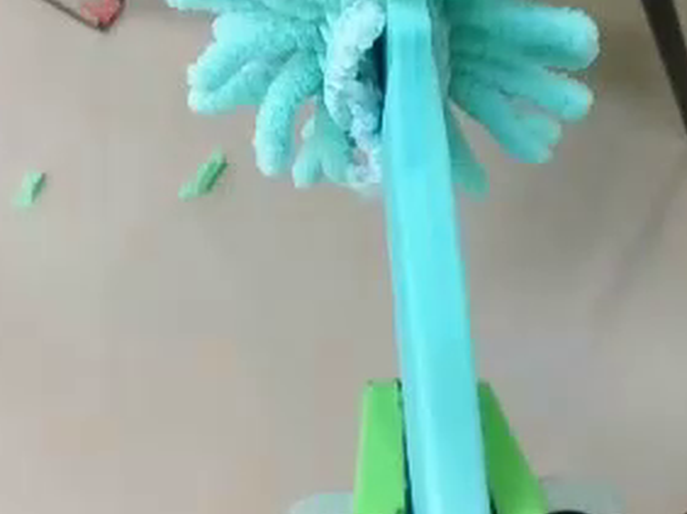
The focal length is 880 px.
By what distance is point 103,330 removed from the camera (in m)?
0.523

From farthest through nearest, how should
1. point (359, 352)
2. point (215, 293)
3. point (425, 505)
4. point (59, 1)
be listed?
point (59, 1)
point (215, 293)
point (359, 352)
point (425, 505)

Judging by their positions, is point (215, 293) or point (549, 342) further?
point (215, 293)

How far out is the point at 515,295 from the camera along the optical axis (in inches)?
16.11

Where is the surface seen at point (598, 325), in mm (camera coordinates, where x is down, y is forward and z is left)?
(32, 389, -116)

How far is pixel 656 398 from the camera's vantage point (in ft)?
1.213

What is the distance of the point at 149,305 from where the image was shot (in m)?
0.509

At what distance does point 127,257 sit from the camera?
1.718ft

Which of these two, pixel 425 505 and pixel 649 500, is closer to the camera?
pixel 425 505

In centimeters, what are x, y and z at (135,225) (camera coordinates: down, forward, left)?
(-1.9, 52.6, 12.8)

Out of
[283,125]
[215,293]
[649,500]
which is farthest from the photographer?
[215,293]

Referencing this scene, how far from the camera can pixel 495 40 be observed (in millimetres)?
161

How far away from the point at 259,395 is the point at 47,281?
0.183m

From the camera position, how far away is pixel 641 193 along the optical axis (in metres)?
0.389

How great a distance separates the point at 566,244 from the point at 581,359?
5.5 cm

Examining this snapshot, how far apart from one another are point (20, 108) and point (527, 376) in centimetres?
41.1

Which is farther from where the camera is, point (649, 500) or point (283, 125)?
point (649, 500)

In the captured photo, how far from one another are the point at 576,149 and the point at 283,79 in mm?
270

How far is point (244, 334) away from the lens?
1.558 ft

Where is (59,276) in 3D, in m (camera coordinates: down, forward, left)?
(0.014, 0.549, 0.185)

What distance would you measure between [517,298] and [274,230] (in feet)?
0.472

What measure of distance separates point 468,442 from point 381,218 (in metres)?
0.335

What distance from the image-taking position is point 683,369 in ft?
1.204
